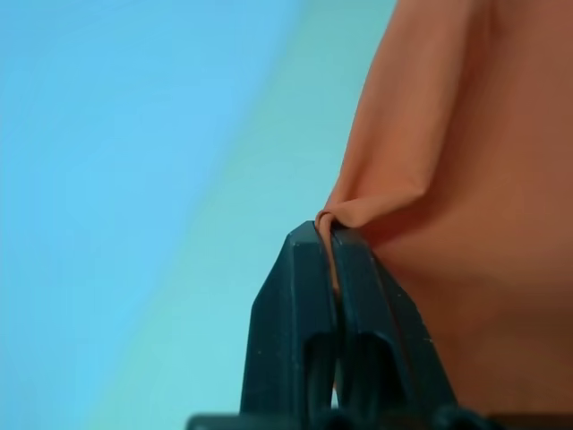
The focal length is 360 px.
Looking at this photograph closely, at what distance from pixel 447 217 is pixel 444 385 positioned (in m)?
0.05

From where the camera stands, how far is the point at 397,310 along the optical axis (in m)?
0.07

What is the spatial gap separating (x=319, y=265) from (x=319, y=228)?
15 millimetres

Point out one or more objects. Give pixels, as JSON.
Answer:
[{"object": "fabric", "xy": [448, 180]}]

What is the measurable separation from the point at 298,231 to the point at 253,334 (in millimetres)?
30

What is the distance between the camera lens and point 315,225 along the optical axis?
8.8cm

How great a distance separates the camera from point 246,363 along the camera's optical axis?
0.198 ft

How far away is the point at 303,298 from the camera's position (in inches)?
2.63

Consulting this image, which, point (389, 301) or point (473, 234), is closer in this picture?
point (389, 301)

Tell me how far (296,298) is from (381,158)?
0.161 feet

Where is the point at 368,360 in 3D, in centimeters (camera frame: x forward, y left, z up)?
(6.4, -1.5, -2.7)

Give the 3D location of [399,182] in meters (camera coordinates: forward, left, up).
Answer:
(0.093, -0.030, 0.009)

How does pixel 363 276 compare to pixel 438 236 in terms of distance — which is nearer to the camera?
pixel 363 276

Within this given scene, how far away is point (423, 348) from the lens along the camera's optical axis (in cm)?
6.4

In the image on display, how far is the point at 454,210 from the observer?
0.308 ft

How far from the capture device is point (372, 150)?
0.10 metres

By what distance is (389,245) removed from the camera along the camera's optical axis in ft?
0.31

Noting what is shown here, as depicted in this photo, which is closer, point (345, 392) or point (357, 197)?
point (345, 392)
